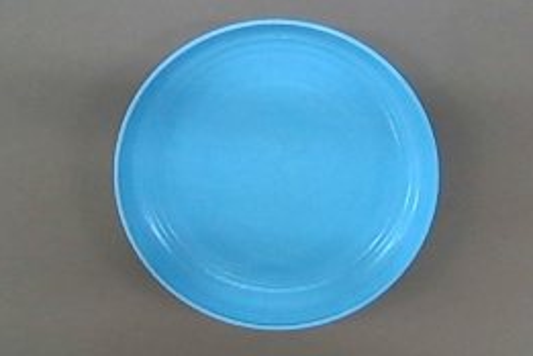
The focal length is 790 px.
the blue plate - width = 7.7 in
